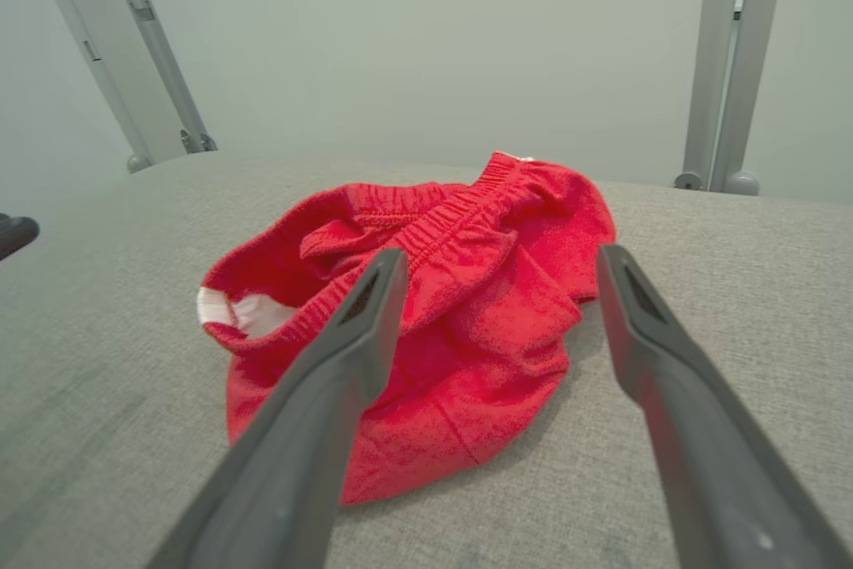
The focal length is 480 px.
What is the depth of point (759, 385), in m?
0.204
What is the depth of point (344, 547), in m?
0.170
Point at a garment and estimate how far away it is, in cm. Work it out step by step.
Position in the image: (499, 237)
Edges: (386, 186), (455, 472)
Span in pixels = sqrt((455 - 386)**2 + (472 - 186)**2) = 294 px
Physical span ~ 12.7 cm
Distance = focal length * physical span / span in pixels = 480 * 12.7 / 294 = 20.7 cm
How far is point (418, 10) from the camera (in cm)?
67.5
